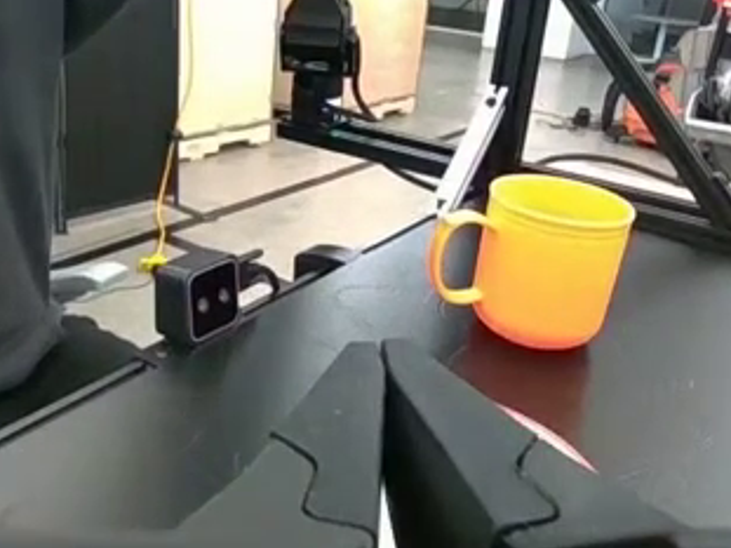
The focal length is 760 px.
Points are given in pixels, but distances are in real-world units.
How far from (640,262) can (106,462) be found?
18.69 inches

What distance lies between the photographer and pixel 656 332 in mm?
538

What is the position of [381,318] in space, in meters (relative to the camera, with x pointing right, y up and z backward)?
(0.010, -0.029, -0.511)

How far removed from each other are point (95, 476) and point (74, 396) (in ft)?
0.212

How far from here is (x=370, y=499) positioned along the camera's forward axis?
0.207 feet

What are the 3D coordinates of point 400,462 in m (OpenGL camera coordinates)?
(0.004, -0.021, -0.087)

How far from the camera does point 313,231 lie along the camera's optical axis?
279.9 cm

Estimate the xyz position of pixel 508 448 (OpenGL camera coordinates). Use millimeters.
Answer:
(13, -16, -73)

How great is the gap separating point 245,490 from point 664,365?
1.566ft

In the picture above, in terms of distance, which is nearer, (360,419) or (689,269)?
(360,419)

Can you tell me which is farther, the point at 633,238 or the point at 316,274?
the point at 633,238

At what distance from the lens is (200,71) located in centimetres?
329.4

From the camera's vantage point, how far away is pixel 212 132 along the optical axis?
11.297 feet

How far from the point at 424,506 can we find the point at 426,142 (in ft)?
2.707

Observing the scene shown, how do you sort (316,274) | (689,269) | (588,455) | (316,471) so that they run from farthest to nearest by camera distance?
(689,269), (316,274), (588,455), (316,471)

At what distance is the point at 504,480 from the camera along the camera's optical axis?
0.219ft

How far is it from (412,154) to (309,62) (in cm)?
16.3

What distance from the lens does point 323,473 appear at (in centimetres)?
6.7

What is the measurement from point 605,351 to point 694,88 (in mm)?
2334

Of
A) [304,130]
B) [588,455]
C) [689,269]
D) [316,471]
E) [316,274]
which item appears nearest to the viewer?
[316,471]

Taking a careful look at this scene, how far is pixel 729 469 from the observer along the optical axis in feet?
1.326

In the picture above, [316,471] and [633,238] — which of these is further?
[633,238]

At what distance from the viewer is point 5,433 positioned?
35.6cm
